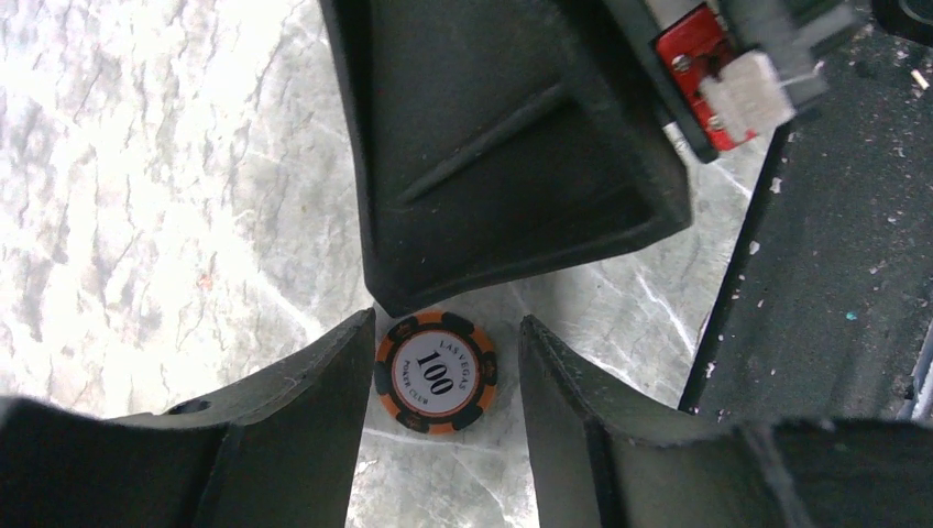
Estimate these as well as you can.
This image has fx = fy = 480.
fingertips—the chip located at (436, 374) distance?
0.7in.
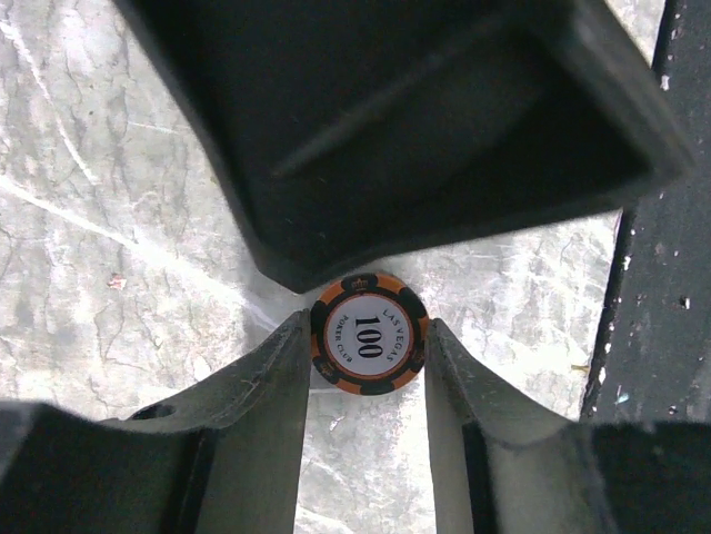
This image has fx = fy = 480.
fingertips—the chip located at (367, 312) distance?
0.2in.
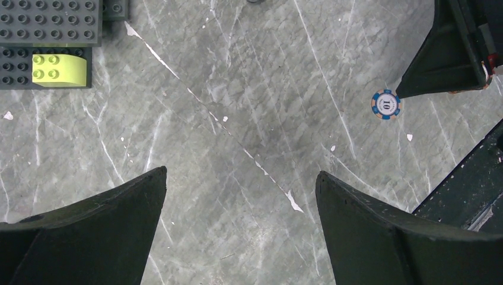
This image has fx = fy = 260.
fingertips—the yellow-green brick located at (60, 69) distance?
10.5in.
